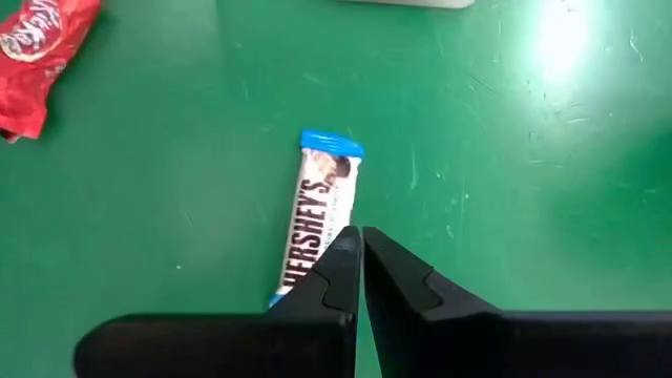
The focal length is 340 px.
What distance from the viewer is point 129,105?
16.0 cm

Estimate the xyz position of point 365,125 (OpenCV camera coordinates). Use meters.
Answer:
(0.017, -0.034, 0.185)

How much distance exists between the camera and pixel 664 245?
0.691 feet

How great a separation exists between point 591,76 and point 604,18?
0.056 meters

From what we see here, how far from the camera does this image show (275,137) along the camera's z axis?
0.565 feet

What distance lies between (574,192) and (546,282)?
6.1 centimetres

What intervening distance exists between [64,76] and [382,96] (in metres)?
0.157

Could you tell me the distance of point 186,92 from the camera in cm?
16.8

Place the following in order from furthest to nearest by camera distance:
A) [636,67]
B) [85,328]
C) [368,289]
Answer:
[636,67], [85,328], [368,289]

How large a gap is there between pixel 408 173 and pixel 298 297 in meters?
0.132

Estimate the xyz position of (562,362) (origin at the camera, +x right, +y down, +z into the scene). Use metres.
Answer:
(0.024, 0.019, 0.036)

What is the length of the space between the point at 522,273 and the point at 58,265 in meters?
0.221

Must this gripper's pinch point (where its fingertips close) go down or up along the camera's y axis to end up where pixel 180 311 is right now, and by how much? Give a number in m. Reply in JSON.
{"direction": "down", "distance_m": 0.034}

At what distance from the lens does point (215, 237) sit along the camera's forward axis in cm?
15.4

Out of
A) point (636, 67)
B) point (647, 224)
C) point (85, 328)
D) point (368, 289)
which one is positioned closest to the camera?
point (368, 289)

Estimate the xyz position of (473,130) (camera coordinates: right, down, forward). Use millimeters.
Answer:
(81, -34, 199)

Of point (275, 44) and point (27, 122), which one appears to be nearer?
point (27, 122)

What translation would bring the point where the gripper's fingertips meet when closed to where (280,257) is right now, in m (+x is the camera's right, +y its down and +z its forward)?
(-0.036, 0.014, 0.049)

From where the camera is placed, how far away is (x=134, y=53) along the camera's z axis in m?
0.167

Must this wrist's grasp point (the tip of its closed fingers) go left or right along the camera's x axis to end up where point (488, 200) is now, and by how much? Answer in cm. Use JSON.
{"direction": "right", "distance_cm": 7.6}

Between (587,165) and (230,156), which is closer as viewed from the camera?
(230,156)

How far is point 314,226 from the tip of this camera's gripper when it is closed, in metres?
0.056

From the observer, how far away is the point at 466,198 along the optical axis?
7.39 inches

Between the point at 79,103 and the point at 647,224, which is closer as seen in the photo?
the point at 79,103

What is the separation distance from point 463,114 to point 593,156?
9.3 centimetres

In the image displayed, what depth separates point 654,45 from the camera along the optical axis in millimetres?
254

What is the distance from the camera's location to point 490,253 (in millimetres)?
183
